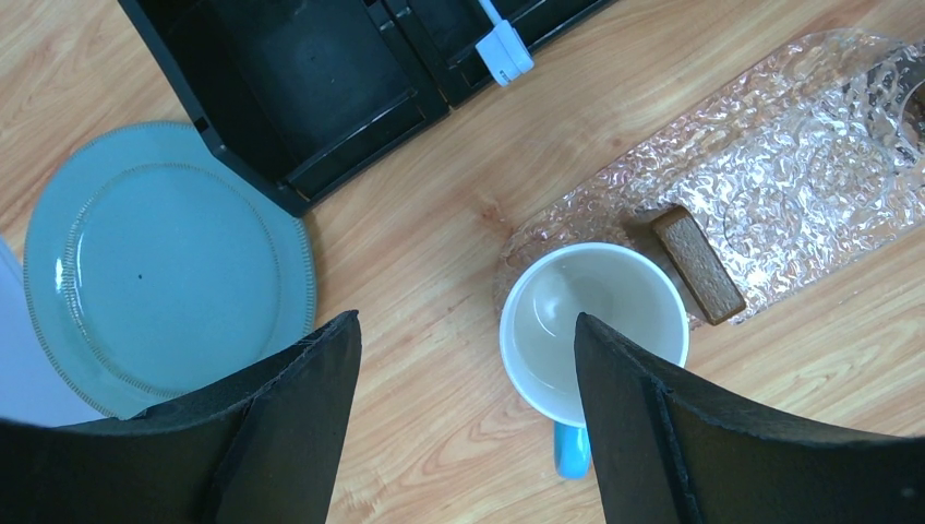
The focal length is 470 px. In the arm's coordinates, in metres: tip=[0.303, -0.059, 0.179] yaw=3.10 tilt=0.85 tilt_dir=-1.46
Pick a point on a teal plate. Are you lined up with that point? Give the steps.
Teal plate: at (168, 270)
Going straight down, the gripper lands at: (507, 280)
Offset right in the picture ≈ -0.246 m
Offset up in the picture ≈ 0.001 m
Picture right, in the arm's axes = (cos(yaw), sin(yaw)) = (cos(3.10), sin(3.10)) = (-0.999, 0.042)
Picture up, in the arm's axes = (-sin(yaw), cos(yaw)) = (-0.042, -0.999)
Move = offset right × picture right + offset up × picture up = -0.246 × (-0.999, 0.042) + 0.001 × (-0.042, -0.999) = (0.246, -0.011) m
Goal = tip + move = (0.303, -0.059) + (0.246, -0.011) = (0.549, -0.070) m
Length of the move = √(0.246² + (-0.011)²) = 0.246 m
Lined up (within 0.02 m)? 0.246 ≥ 0.02, so no
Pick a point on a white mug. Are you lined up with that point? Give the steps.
White mug: at (637, 300)
Going straight down, the gripper lands at: (507, 280)
Offset right in the picture ≈ 0.069 m
Offset up in the picture ≈ -0.003 m
Picture right, in the arm's axes = (cos(yaw), sin(yaw)) = (cos(3.10), sin(3.10)) = (-0.999, 0.042)
Picture up, in the arm's axes = (-sin(yaw), cos(yaw)) = (-0.042, -0.999)
Move = offset right × picture right + offset up × picture up = 0.069 × (-0.999, 0.042) + (-0.003) × (-0.042, -0.999) = (-0.069, 0.006) m
Goal = tip + move = (0.303, -0.059) + (-0.069, 0.006) = (0.234, -0.053) m
Length of the move = √((-0.069)² + 0.006²) = 0.069 m
Lined up (within 0.02 m)? 0.069 ≥ 0.02, so no
